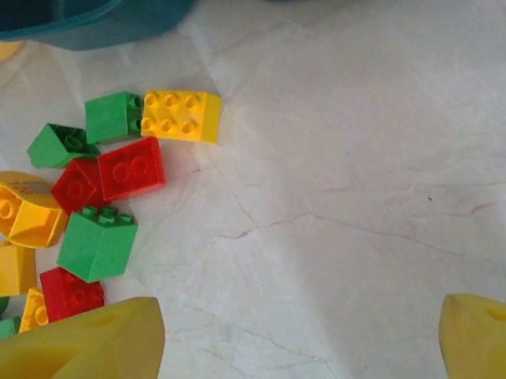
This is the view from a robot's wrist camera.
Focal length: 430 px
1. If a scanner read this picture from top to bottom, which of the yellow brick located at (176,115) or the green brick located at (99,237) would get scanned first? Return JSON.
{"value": "the yellow brick"}
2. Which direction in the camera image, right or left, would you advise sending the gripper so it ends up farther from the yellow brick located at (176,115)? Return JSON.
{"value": "right"}
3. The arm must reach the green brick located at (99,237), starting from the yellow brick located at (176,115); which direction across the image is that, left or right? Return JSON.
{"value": "left"}
